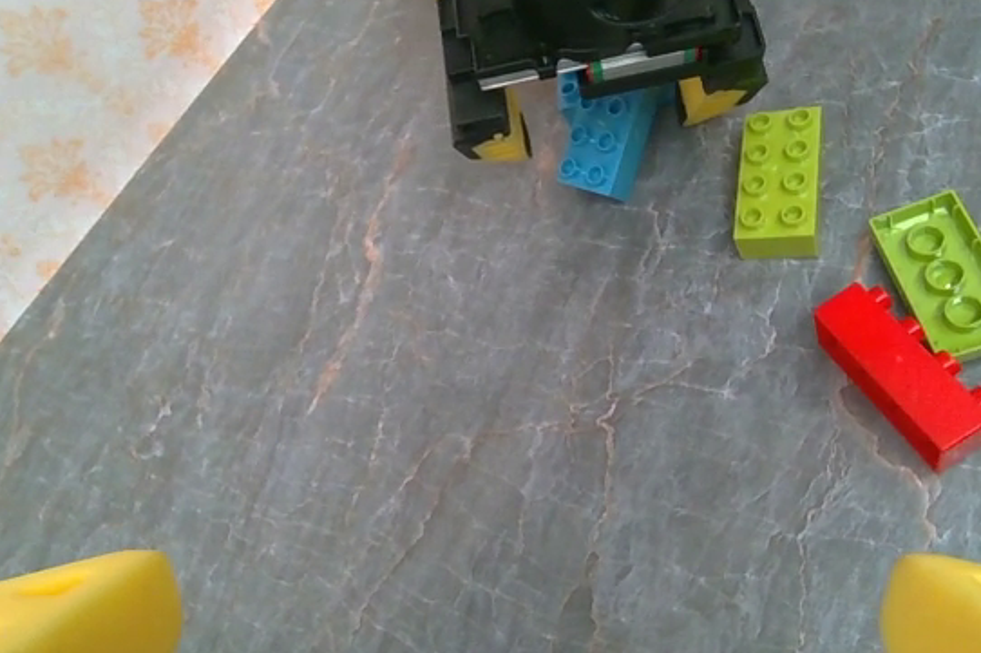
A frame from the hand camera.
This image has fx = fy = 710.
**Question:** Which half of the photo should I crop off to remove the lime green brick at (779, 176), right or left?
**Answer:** right

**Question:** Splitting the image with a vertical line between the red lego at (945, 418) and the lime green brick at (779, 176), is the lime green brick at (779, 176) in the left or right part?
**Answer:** left

